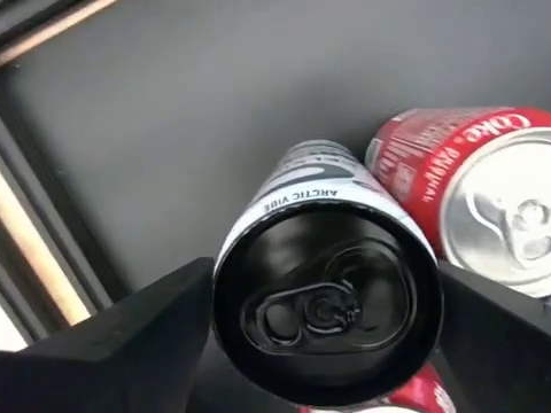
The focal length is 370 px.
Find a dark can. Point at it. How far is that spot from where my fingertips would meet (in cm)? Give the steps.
Where the fingertips would meet: pixel (325, 276), depth ~ 11.0 cm
Dark can: pixel (327, 286), depth ~ 8.9 cm
Ahead = object depth - fingertip depth = 8.9 - 11.0 = -2.1 cm
Right of the fingertips ~ -0.1 cm
Down from the fingertips ~ -0.1 cm
Distance = sqrt(ahead**2 + right**2 + down**2) = sqrt((-2.1)**2 + (-0.1)**2 + (-0.1)**2) = 2.1 cm
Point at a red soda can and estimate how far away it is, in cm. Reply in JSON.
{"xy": [506, 185], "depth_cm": 11.1}
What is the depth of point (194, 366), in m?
0.091
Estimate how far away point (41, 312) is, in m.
0.263
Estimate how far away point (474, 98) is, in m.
0.223
